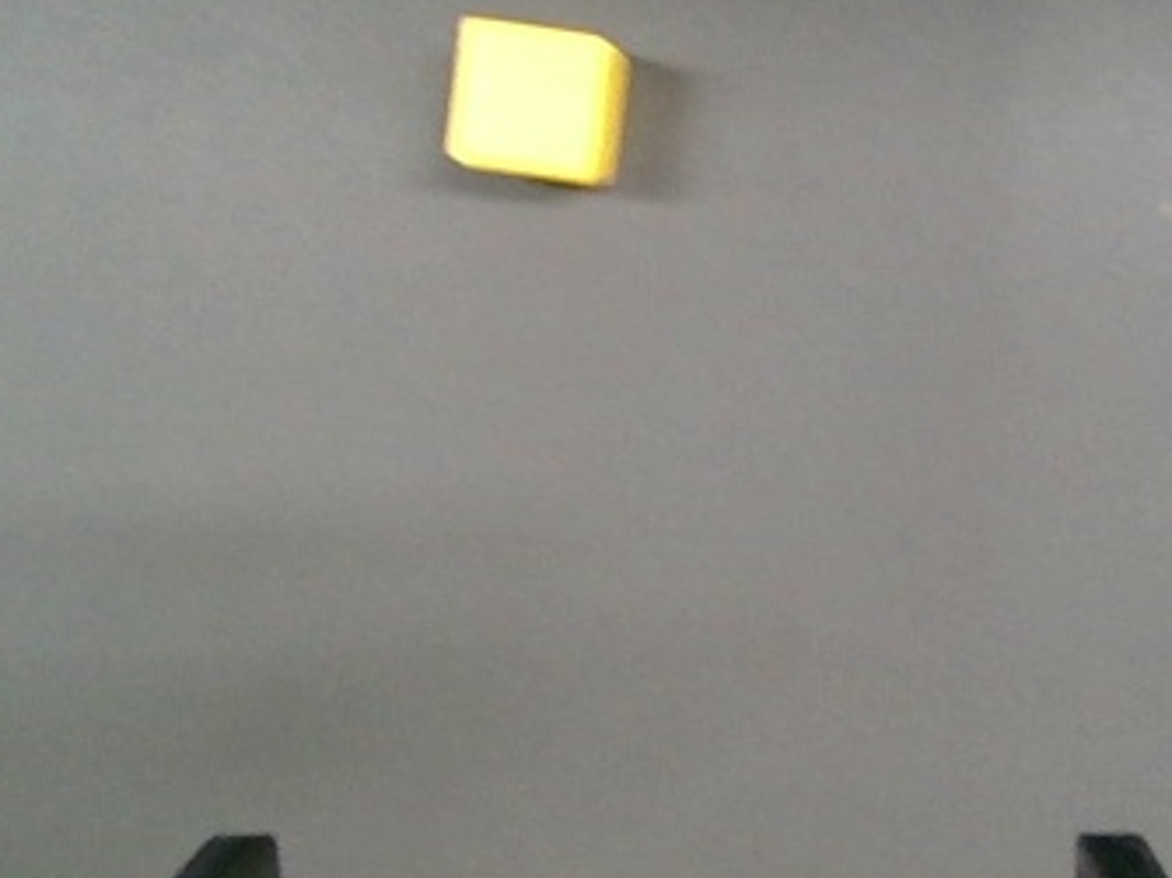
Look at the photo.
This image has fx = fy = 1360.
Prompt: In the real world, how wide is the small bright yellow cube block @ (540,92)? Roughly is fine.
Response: It's about 61 millimeters across.

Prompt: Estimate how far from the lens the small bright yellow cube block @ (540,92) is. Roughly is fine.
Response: It's roughly 470 millimeters from the lens.

